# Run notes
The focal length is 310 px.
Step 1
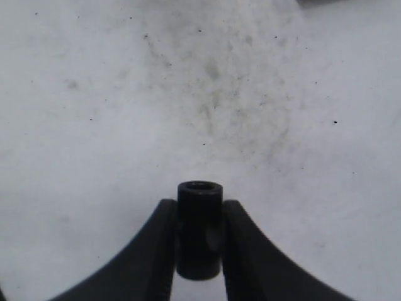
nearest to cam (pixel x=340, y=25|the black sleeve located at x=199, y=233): the black sleeve located at x=199, y=233
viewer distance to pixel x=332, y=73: 35.0 cm
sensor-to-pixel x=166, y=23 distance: 29.5 cm
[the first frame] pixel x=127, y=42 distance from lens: 28.6 cm
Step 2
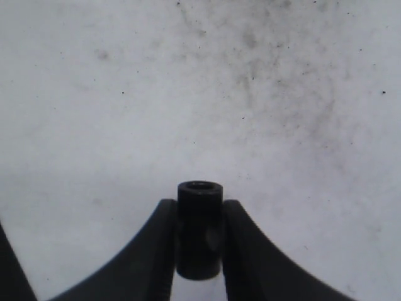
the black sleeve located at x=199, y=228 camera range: 10.8 cm
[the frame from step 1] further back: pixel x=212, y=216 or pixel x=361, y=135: pixel x=361, y=135
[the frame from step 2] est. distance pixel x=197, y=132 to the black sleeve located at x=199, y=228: 17.3 cm
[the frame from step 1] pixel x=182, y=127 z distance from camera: 30.5 cm
